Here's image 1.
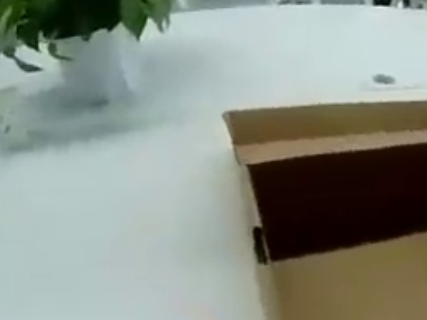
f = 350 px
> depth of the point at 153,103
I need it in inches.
21.5 in
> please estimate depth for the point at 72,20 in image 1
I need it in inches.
17.5 in
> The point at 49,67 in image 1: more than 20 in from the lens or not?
yes
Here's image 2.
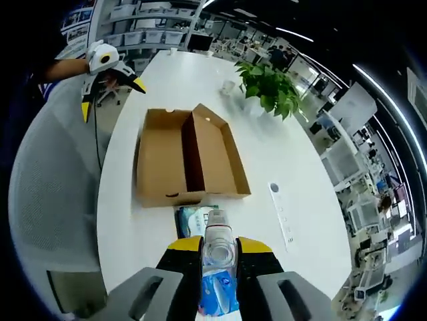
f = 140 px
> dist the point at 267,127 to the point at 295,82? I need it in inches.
242.9 in
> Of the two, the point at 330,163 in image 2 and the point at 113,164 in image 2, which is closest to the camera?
the point at 113,164 in image 2
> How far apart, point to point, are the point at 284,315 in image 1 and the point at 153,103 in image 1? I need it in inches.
15.5 in
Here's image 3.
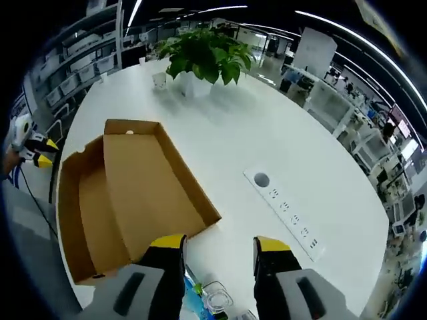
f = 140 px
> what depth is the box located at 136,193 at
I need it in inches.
8.2 in
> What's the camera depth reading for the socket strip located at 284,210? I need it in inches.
11.8 in
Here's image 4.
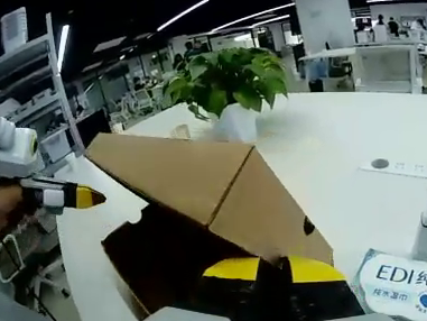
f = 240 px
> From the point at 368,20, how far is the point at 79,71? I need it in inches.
313.3 in
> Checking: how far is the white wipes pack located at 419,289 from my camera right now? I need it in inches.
4.8 in
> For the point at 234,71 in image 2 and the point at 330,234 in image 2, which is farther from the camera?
the point at 234,71 in image 2
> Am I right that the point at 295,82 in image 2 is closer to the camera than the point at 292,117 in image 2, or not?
no
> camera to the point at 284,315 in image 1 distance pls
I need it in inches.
9.6 in
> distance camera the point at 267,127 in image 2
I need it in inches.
28.7 in
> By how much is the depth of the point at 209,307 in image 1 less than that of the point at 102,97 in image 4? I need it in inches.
218.8 in
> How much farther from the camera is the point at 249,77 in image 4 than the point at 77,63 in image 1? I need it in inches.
5.0 in
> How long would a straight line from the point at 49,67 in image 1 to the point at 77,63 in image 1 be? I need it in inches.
14.0 in
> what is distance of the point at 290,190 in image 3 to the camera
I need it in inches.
13.2 in
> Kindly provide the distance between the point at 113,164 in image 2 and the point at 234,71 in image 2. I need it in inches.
52.4 in
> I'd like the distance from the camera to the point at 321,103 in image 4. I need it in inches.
34.5 in
